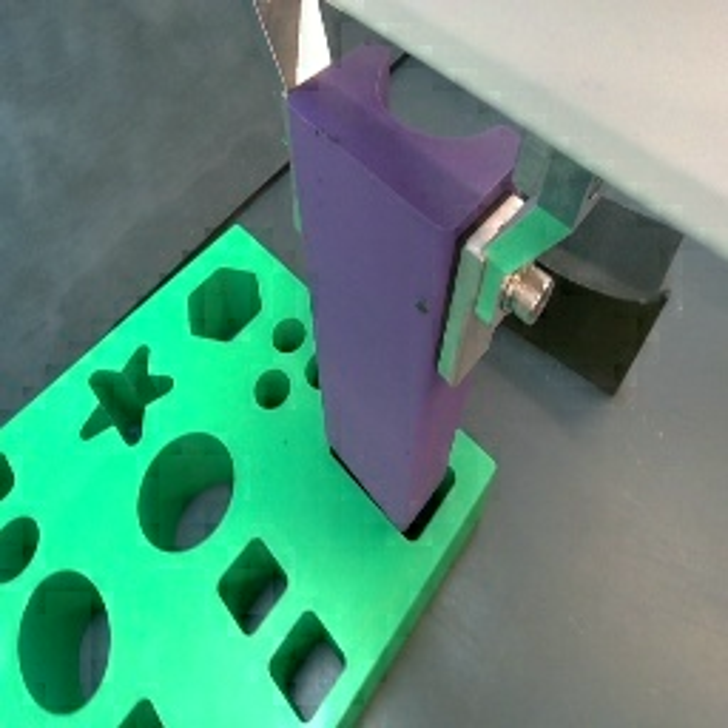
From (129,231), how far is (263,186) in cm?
12.6

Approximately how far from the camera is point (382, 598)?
0.690 ft

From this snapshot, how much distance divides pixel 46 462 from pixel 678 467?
385 mm

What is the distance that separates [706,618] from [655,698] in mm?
48

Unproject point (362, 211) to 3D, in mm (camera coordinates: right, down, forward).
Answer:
(2, -32, 121)

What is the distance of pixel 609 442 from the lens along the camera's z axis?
0.964 ft

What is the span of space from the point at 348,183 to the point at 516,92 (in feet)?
0.19

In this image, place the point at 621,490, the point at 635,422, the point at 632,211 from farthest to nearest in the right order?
1. the point at 632,211
2. the point at 635,422
3. the point at 621,490

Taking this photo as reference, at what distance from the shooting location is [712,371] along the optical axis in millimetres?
313

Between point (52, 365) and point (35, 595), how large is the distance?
15.7 centimetres

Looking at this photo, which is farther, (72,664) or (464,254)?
(72,664)

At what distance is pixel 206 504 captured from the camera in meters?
0.29

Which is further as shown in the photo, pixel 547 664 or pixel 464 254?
pixel 547 664

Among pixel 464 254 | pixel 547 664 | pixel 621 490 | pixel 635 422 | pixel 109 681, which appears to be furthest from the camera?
pixel 635 422

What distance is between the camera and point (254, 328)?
29.0cm

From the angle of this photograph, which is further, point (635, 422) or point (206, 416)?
point (635, 422)

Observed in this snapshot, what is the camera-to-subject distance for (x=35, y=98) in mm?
328

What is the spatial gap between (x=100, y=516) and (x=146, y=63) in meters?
0.29

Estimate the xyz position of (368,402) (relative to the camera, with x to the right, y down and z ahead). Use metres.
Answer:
(0.005, 0.010, 0.178)

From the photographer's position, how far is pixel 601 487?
0.28 metres

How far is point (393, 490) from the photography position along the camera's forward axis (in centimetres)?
20.2

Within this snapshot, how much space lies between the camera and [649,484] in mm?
279

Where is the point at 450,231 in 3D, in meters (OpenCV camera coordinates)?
(0.022, -0.023, 0.103)
